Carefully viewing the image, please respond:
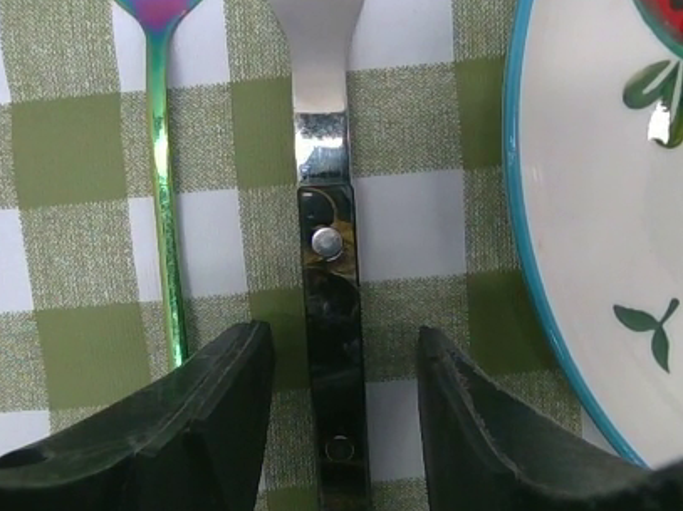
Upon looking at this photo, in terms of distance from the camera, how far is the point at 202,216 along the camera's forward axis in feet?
0.49

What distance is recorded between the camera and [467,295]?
14.8cm

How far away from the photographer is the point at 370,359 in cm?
15.1

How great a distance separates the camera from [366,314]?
15.0 cm

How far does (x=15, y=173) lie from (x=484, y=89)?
0.351 ft

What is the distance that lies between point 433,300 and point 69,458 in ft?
0.30

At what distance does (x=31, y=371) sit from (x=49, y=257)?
0.03 m

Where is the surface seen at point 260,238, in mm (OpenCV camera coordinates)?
(-18, -4, 149)

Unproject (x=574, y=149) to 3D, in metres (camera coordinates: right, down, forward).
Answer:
(0.048, -0.022, 0.135)

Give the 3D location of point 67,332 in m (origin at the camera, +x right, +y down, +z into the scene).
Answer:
(-0.064, 0.018, 0.154)

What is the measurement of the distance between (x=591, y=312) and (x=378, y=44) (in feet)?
0.24

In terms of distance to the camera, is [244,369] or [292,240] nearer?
[244,369]

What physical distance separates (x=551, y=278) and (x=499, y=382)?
0.104ft

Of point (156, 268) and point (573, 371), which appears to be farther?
point (156, 268)

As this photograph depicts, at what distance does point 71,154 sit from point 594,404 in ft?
0.41

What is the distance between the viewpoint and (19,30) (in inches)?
5.80

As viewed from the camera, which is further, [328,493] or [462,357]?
[328,493]

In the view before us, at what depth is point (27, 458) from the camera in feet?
0.24

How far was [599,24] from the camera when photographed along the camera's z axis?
13.3cm

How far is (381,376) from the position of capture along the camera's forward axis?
0.15m

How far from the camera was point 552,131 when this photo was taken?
0.437 ft
